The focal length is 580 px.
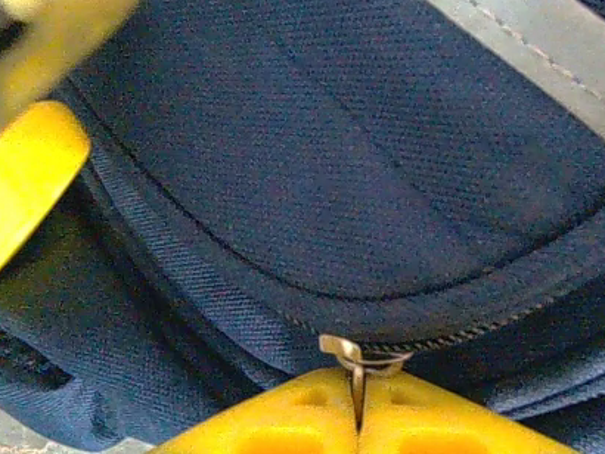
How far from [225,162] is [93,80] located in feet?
0.12

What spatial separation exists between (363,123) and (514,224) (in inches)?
1.02

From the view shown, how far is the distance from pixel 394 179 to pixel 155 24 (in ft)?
0.17

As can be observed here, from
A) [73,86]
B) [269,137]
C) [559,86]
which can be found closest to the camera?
[559,86]

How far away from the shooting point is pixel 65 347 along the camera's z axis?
4.89 inches

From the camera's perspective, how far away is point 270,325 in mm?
103

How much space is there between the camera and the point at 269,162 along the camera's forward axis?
93 mm

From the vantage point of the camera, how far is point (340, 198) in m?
0.09

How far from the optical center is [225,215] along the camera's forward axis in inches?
3.96

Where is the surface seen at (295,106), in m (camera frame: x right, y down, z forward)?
(-0.001, -0.019, 0.088)

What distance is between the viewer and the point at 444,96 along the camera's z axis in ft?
0.24

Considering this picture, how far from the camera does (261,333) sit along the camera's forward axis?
0.10 m

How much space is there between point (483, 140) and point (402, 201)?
0.01 meters

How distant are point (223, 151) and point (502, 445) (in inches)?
2.40

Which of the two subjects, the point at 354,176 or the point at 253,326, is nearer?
the point at 354,176

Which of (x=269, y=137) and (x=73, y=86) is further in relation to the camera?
(x=73, y=86)

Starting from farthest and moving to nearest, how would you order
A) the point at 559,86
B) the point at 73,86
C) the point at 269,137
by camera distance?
the point at 73,86
the point at 269,137
the point at 559,86

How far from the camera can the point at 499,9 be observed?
6.9 centimetres

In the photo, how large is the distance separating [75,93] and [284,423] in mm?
79

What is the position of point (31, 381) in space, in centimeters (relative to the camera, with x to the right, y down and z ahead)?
(-5.9, 3.3, 13.5)

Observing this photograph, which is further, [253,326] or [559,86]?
[253,326]

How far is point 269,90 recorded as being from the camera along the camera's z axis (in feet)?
0.30

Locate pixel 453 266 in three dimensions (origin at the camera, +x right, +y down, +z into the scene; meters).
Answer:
(0.021, 0.005, 0.079)
